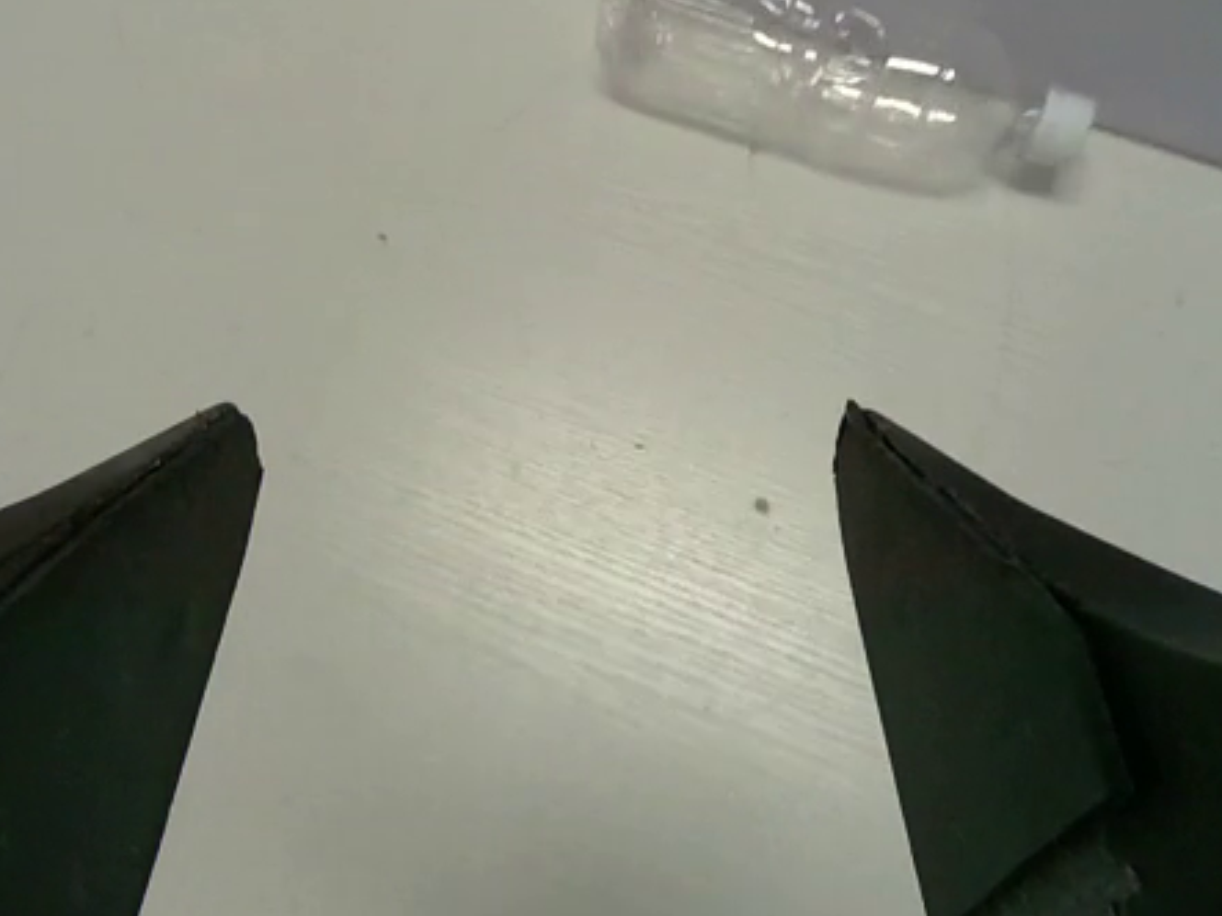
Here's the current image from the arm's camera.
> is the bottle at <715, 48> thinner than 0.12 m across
yes
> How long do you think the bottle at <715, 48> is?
around 0.223 m
